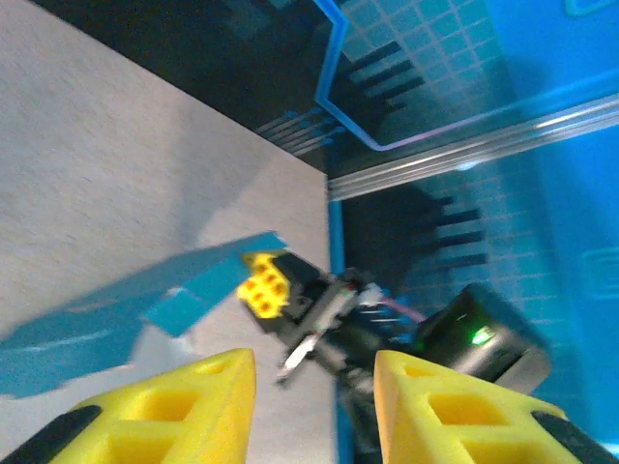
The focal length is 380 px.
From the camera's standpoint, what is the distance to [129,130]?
48.0cm

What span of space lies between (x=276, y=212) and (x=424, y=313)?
1.138 ft

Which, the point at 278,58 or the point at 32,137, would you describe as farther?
the point at 278,58

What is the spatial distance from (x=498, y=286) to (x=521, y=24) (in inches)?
16.23

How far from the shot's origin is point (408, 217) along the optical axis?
2.606 feet

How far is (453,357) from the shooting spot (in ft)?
0.782

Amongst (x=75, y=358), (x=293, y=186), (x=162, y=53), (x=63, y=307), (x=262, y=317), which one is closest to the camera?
(x=75, y=358)

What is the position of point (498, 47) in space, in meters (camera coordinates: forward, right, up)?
(0.499, 0.253, 0.246)

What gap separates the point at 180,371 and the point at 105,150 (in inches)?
17.78

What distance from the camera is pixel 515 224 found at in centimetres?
66.5

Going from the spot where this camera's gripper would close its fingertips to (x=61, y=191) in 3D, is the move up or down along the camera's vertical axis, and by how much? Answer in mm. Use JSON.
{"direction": "up", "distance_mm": 77}

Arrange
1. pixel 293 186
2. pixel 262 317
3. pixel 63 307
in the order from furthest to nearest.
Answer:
pixel 293 186
pixel 63 307
pixel 262 317

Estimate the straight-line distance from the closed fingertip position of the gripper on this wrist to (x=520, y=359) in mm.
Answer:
190

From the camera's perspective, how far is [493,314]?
0.233 meters

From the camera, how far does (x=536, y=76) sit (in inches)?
21.84

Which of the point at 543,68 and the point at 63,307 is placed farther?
the point at 543,68

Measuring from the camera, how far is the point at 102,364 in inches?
7.89

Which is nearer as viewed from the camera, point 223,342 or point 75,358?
point 75,358

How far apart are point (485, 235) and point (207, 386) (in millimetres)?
713

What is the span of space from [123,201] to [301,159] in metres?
0.410

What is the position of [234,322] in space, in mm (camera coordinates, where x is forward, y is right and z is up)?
(563, -112, -136)

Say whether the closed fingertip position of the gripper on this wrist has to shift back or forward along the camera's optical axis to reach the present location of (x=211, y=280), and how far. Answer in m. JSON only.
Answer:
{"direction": "forward", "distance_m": 0.165}

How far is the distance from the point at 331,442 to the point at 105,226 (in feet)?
1.816

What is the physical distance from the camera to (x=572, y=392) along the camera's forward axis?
566 millimetres

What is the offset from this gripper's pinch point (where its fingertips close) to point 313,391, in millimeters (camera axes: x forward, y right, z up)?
(591, 7, -258)

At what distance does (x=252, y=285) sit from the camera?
0.303 meters

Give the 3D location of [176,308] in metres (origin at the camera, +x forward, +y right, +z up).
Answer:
(0.220, -0.078, -0.045)
